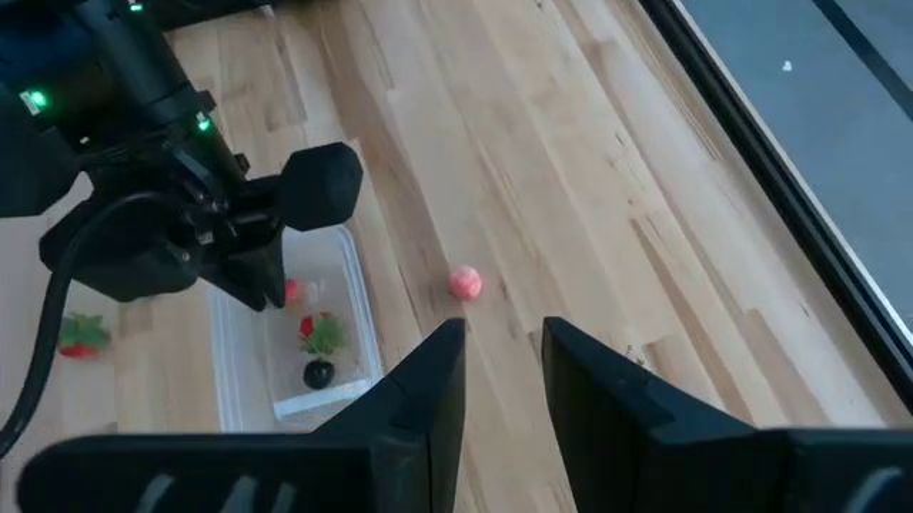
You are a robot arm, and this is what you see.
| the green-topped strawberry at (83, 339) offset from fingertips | Left 34.1 cm, down 14.9 cm and forward 25.0 cm. |
